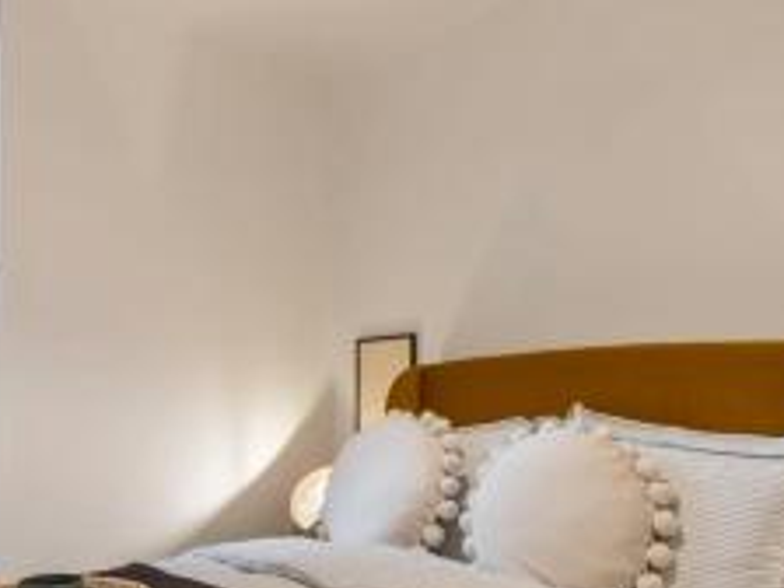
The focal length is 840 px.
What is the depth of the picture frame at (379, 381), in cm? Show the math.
Opposite edges: (359, 337), (359, 429)
Real size ≈ 33.2 cm
Size in the image = 429 − 337 = 92 px
Distance from the camera = focal length × real size / size in the image = 840 × 33.2 / 92 = 303.1 cm
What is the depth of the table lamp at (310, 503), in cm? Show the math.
Opposite edges: (322, 465), (308, 534)
Real size ≈ 23.3 cm
Size in the image = √((322 − 308)² + (534 − 465)²) = 70 px
Distance from the camera = focal length × real size / size in the image = 840 × 23.3 / 70 = 279.6 cm
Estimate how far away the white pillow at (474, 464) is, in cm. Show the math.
Opposite edges: (522, 417), (449, 556)
Real size ≈ 40.6 cm
Size in the image = √((522 − 449)² + (556 − 417)²) = 157 px
Distance from the camera = focal length × real size / size in the image = 840 × 40.6 / 157 = 217.2 cm
